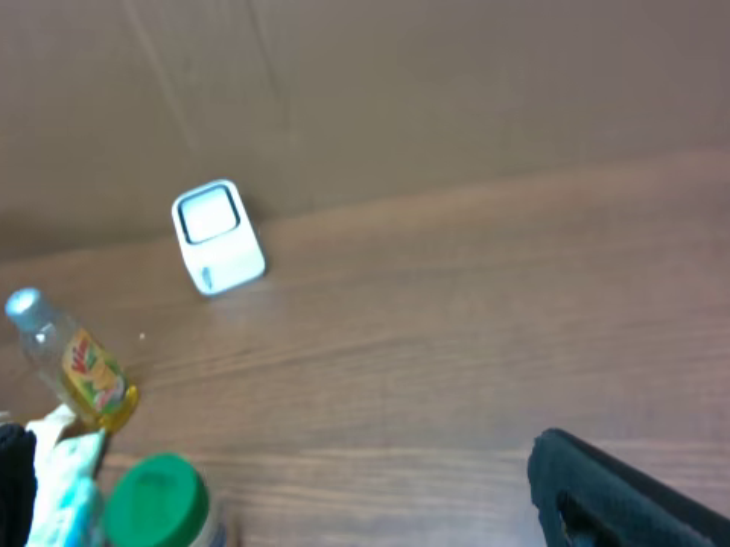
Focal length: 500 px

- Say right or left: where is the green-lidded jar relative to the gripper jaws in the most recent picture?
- left
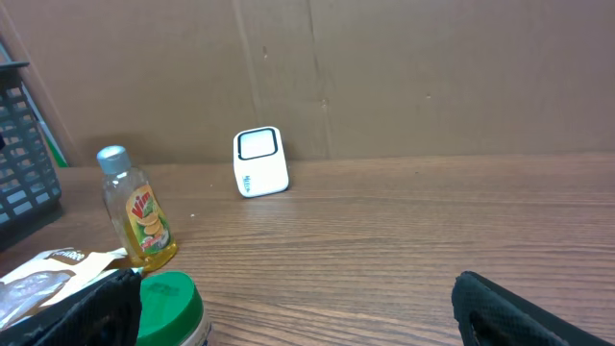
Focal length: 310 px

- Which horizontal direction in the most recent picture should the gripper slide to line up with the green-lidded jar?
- left
